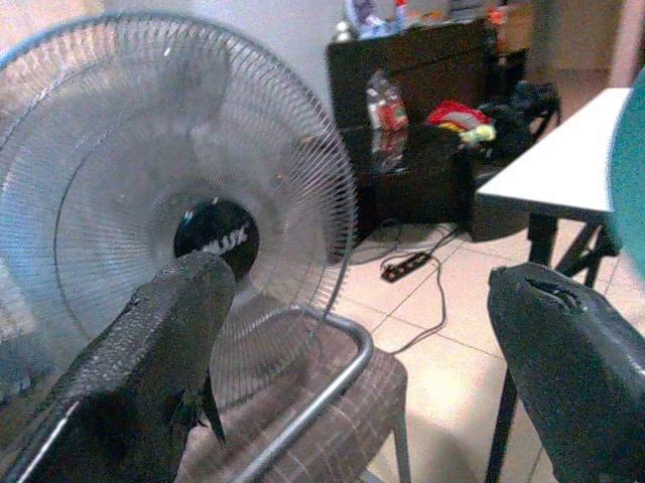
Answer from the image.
How far from the camera would you say pixel [541, 396] is? A rough figure will do. ~0.08 m.
Pixel [622, 343] and pixel [523, 352]: how much farther off is the second one? A rough figure will do. ~0.02 m.
Find the depth of pixel [307, 172]. A rough figure will do. ~0.44 m.
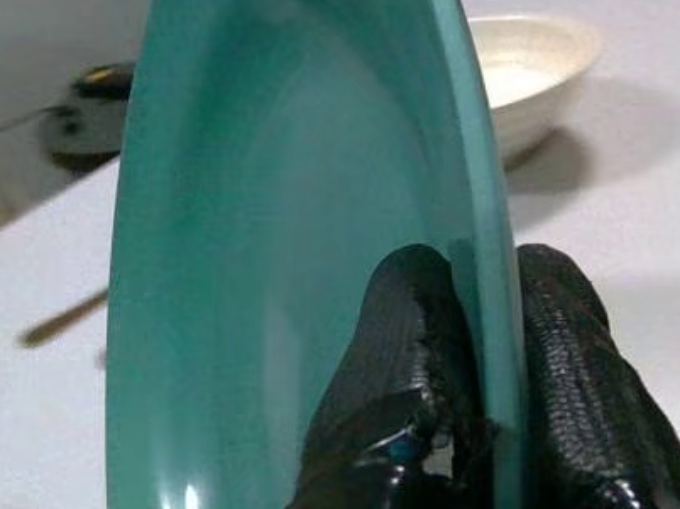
How far from the camera would you say pixel [521, 34] is? A rough figure will do. ~0.41 m.
Pixel [504, 293] and pixel [320, 119]: how much farther off is the second one? A rough figure will do. ~0.08 m.
Find the depth of pixel [291, 147]. A rough figure will do. ~0.16 m.
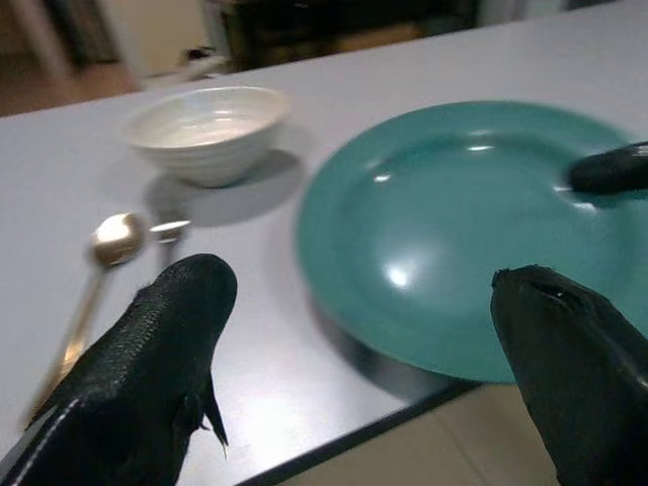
How far from the camera would you say pixel [344, 440] is? A rough figure will do. ~0.19 m.
Pixel [362, 326] and pixel [506, 170]: how much farther off is the second one? A rough figure will do. ~0.08 m.
Find the depth of pixel [265, 372]. A rough figure will do. ~0.22 m.
